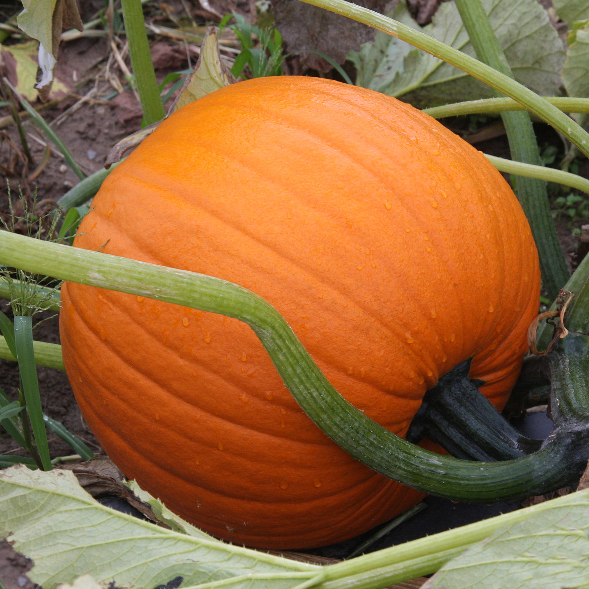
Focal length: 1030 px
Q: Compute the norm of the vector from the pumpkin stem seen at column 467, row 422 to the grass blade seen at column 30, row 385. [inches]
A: 11.2 inches
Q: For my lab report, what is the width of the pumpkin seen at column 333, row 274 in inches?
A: 11.4 inches
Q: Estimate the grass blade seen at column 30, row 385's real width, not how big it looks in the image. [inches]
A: 0.4 inches
